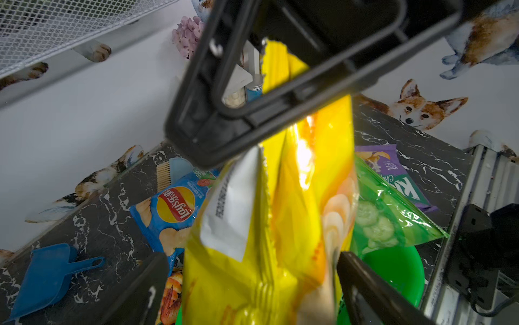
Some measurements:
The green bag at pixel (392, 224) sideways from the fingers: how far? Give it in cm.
19.6 cm right
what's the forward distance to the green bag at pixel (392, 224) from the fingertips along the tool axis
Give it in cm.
12.7 cm
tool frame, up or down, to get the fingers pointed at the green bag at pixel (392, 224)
down
